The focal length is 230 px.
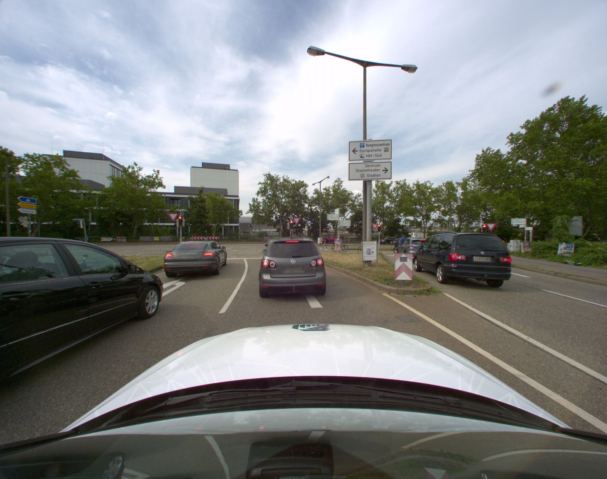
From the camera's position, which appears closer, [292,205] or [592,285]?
[592,285]

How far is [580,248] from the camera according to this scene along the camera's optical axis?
14774 millimetres

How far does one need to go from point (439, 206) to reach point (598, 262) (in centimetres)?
4339

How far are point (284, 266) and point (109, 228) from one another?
4438 centimetres

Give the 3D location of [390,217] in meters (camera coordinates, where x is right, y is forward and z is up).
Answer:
(18.43, 50.91, 4.64)

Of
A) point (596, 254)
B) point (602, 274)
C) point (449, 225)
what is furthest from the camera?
point (449, 225)

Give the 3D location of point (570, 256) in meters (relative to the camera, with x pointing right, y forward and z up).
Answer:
(17.35, 14.98, -1.17)

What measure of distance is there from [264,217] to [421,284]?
38346 mm

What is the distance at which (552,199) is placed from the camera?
31.6 meters

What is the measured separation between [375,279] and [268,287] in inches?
139

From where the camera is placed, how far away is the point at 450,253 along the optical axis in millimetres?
6998

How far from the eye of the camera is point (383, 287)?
6.48 meters

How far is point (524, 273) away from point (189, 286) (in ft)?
47.1

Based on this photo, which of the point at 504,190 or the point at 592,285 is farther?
the point at 504,190

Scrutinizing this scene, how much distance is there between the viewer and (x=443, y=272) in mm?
7353

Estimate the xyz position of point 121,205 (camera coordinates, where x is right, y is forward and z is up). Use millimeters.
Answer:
(-31053, 37814, 5386)

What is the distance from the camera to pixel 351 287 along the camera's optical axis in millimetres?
6834

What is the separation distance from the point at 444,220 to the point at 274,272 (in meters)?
68.9

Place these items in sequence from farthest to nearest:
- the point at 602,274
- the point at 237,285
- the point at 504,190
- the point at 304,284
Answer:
1. the point at 504,190
2. the point at 602,274
3. the point at 237,285
4. the point at 304,284

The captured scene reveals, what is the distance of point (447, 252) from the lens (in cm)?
714

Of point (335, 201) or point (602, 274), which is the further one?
point (335, 201)

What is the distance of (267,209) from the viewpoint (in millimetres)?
43279

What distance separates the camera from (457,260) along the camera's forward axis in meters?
6.77
